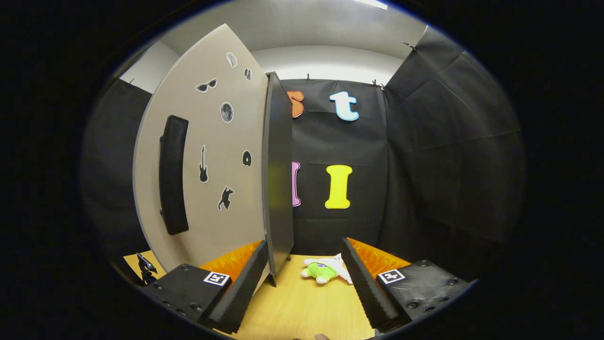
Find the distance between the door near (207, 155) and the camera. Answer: Around 203 millimeters.
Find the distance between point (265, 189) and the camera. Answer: Around 415 millimeters.
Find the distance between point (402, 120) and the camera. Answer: Around 698 millimeters.
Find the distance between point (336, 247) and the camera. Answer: Around 863 millimeters.
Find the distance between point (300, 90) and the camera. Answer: Around 882 millimeters.
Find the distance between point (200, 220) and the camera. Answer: Around 179 millimeters.
